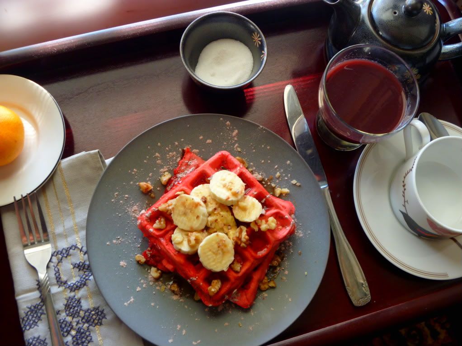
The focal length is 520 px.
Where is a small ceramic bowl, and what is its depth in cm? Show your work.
Location: (217, 32)
Opposite edges: (181, 41), (266, 44)
Apparent size = sqrt((266 - 181)**2 + (44 - 41)**2) = 85 px
Real size ~ 8.3 cm
Depth = focal length * real size / apparent size = 520 * 8.3 / 85 = 50.8 cm
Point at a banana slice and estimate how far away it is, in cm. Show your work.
Location: (216, 252)
Opposite edges: (214, 271), (218, 232)
Apparent size = sqrt((218 - 214)**2 + (271 - 232)**2) = 39 px
Real size ~ 3.3 cm
Depth = focal length * real size / apparent size = 520 * 3.3 / 39 = 44.0 cm
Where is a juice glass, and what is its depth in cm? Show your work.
Location: (365, 96)
Opposite edges: (323, 140), (402, 59)
Apparent size = sqrt((402 - 323)**2 + (140 - 59)**2) = 113 px
Real size ~ 10.5 cm
Depth = focal length * real size / apparent size = 520 * 10.5 / 113 = 48.3 cm
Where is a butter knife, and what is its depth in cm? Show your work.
Location: (315, 166)
Opposite edges: (286, 86), (363, 304)
Apparent size = sqrt((363 - 286)**2 + (304 - 86)**2) = 231 px
Real size ~ 22.3 cm
Depth = focal length * real size / apparent size = 520 * 22.3 / 231 = 50.2 cm
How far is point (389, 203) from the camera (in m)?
0.49
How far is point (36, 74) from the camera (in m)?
0.52
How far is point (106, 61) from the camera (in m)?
0.53
